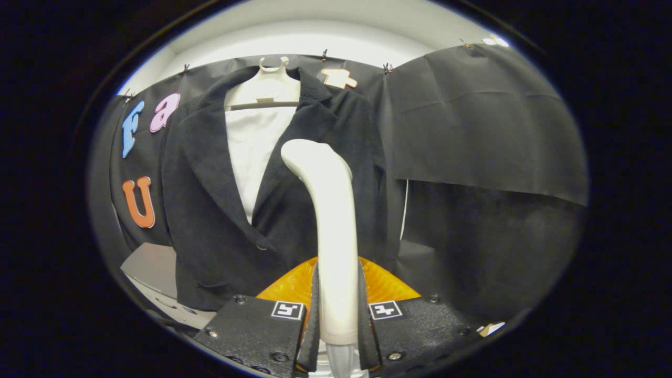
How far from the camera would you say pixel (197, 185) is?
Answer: About 17.4 cm
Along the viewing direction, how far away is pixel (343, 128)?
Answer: About 25.6 cm
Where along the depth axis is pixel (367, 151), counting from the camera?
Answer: About 27.6 cm
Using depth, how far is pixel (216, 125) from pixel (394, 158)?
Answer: About 79.4 cm
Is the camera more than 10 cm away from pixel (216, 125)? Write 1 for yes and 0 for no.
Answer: 1
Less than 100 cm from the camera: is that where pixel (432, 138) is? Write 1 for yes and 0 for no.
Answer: 1
